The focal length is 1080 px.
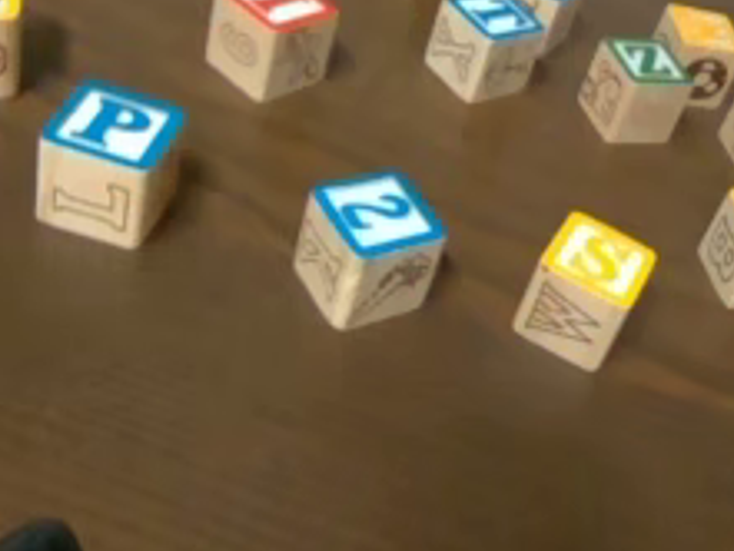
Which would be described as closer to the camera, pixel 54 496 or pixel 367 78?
pixel 54 496

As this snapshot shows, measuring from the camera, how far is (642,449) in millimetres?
310

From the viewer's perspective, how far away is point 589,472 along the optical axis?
30.1 cm

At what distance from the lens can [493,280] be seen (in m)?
0.347

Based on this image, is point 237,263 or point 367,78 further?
point 367,78

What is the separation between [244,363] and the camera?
306 millimetres

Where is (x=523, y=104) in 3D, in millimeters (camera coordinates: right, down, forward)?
(61, -67, 417)

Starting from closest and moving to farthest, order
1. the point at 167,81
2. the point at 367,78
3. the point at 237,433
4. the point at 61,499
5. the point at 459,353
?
the point at 61,499, the point at 237,433, the point at 459,353, the point at 167,81, the point at 367,78

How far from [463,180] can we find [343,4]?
10.5 centimetres

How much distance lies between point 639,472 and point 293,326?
0.107 m

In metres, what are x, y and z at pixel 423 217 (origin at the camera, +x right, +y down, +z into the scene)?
(0.017, -0.017, 0.312)

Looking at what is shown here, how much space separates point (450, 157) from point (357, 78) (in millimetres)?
50

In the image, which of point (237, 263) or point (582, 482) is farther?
point (237, 263)

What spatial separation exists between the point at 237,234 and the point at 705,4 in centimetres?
29.5

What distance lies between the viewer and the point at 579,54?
1.482 ft

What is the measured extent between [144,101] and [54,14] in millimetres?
94

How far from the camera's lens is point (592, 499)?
0.968ft

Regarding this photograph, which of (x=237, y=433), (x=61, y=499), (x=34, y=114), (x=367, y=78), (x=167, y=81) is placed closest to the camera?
(x=61, y=499)

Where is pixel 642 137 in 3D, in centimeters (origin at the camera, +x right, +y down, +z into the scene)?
(10.8, -5.4, 41.3)

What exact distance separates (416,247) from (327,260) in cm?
2.5

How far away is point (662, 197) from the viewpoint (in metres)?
0.395

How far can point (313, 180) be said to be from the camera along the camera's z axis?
36.3 cm

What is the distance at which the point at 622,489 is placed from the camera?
300 mm
